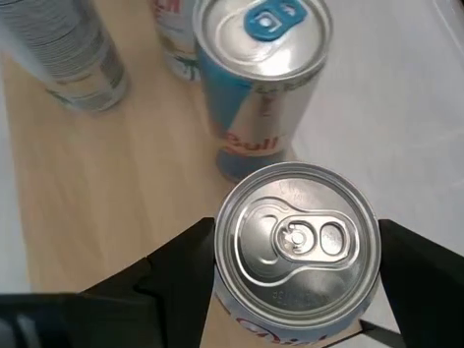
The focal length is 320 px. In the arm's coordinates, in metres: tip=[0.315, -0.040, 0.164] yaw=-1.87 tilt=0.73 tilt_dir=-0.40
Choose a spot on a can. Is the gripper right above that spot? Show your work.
Can: pixel (299, 242)
Going straight down, the gripper lands at: (298, 233)
Error right in the picture ≈ -0.001 m
Error up in the picture ≈ -0.004 m
Picture right, in the arm's axes = (cos(yaw), sin(yaw)) = (cos(-1.87), sin(-1.87)) = (-0.295, -0.956)
Picture up, in the arm's axes = (-sin(yaw), cos(yaw)) = (0.956, -0.295)
Move = error right · picture right + error up · picture up = -0.001 · (-0.295, -0.956) + (-0.004) · (0.956, -0.295) = (-0.004, 0.002) m
New position = tip + move = (0.315, -0.040) + (-0.004, 0.002) = (0.311, -0.038) m
Distance to move = √((-0.004)² + 0.002²) = 0.004 m
Lined up (within 0.02 m)? 0.004 < 0.02, so yes
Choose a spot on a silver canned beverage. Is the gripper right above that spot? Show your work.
Silver canned beverage: pixel (52, 34)
Going straight down, the gripper lands at: (298, 233)
Error right in the picture ≈ -0.122 m
Error up in the picture ≈ 0.109 m
Picture right, in the arm's axes = (cos(yaw), sin(yaw)) = (cos(-1.87), sin(-1.87)) = (-0.295, -0.956)
Picture up, in the arm's axes = (-sin(yaw), cos(yaw)) = (0.956, -0.295)
Move = error right · picture right + error up · picture up = -0.122 · (-0.295, -0.956) + 0.109 · (0.956, -0.295) = (0.140, 0.084) m
New position = tip + move = (0.315, -0.040) + (0.140, 0.084) = (0.455, 0.044) m
Distance to move = √(0.140² + 0.084²) = 0.163 m
Lined up (within 0.02 m)? 0.163 ≥ 0.02, so no
